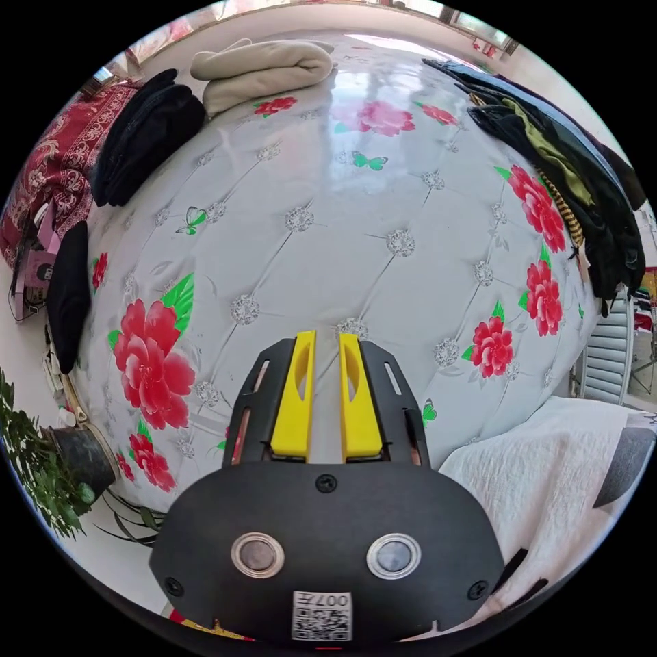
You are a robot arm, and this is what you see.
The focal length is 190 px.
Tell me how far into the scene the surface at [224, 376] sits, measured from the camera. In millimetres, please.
181 mm
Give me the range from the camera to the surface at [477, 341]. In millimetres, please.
177 mm
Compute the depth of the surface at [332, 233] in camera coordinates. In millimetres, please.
176 mm
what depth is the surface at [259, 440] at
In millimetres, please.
61 mm
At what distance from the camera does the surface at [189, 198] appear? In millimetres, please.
174 mm
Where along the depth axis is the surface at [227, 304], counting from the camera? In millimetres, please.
178 mm
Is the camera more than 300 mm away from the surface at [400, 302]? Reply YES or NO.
NO
